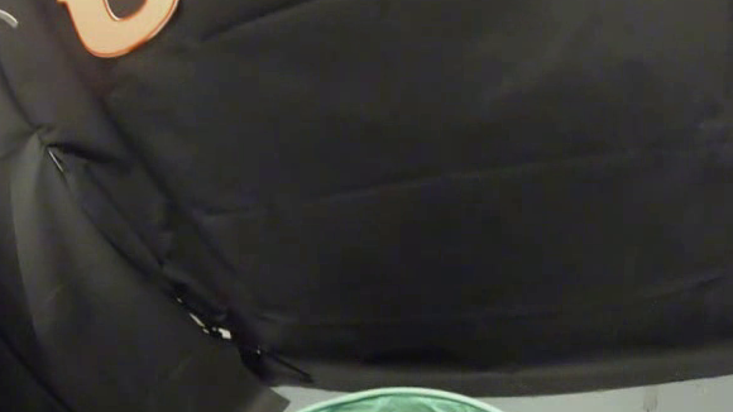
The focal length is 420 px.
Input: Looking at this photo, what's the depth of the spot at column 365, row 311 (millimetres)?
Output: About 911mm.
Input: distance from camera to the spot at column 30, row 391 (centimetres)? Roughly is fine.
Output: About 61cm.
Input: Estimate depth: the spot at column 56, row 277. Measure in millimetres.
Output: About 682mm.
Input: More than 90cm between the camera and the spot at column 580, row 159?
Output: No
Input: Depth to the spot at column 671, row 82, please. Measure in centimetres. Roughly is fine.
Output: It's about 51cm away.
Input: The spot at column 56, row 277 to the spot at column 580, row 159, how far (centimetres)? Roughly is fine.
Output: About 107cm.
